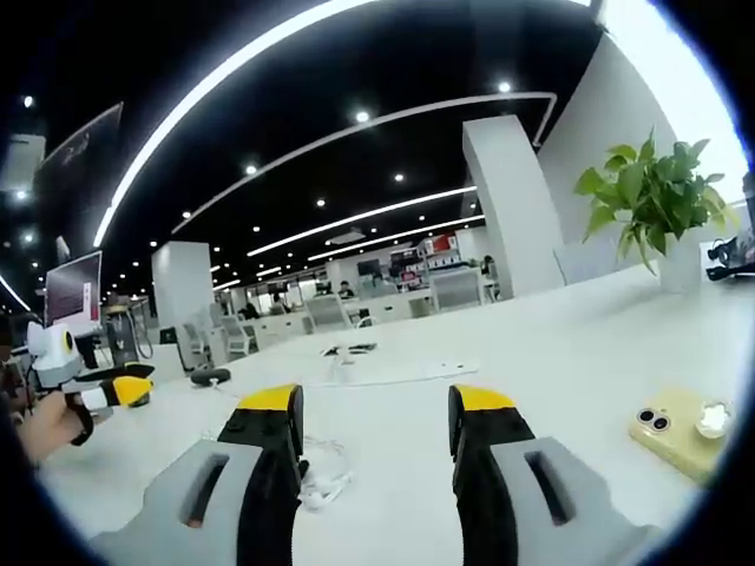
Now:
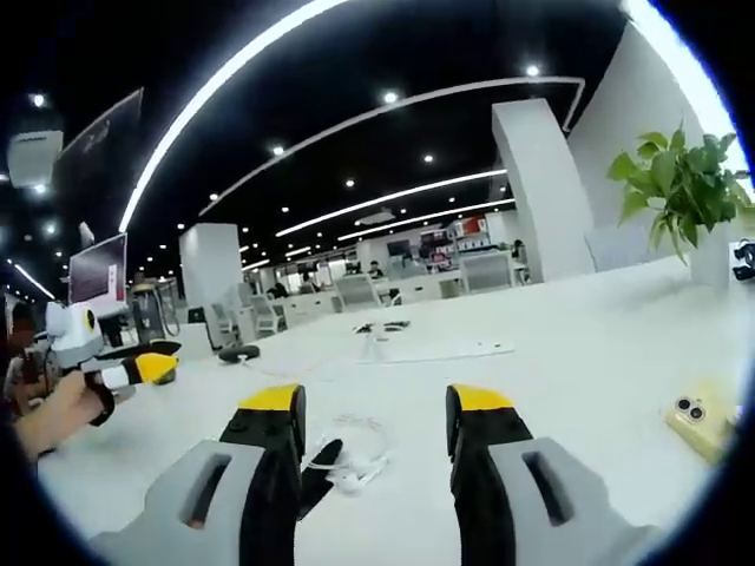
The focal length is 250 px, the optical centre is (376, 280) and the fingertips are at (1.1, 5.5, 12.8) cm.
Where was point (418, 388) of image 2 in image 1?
[383, 410]
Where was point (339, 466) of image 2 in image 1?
[305, 485]
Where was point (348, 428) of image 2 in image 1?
[313, 450]
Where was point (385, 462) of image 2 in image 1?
[346, 481]
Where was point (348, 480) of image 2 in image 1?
[313, 498]
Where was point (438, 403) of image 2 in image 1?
[402, 424]
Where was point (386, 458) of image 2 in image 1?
[348, 477]
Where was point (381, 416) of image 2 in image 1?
[345, 438]
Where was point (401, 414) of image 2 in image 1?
[365, 436]
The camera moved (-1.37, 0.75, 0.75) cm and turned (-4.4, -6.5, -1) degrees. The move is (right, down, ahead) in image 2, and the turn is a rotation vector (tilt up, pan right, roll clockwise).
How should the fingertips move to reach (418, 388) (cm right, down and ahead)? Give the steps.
Match in image 1: (383, 410)
Lens distortion: too large to triangulate
Depth ~ 29.1 cm
Right of the camera ~ 5.3 cm
Down from the camera ~ 13.6 cm
Offset = (right, down, depth) - fingertips = (5.3, 13.6, 29.1) - (1.1, 5.5, 12.8) = (4.2, 8.1, 16.3) cm
Would the fingertips close on that exact spot? no
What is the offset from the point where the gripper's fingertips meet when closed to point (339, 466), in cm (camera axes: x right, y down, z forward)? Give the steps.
Match in image 1: (305, 485)
Lens distortion: too large to triangulate
Depth ~ 15.7 cm
Right of the camera ~ -2.9 cm
Down from the camera ~ 14.8 cm
Offset = (right, down, depth) - fingertips = (-2.9, 14.8, 15.7) - (1.1, 5.5, 12.8) = (-4.0, 9.3, 2.9) cm
Would the fingertips close on that exact spot? no
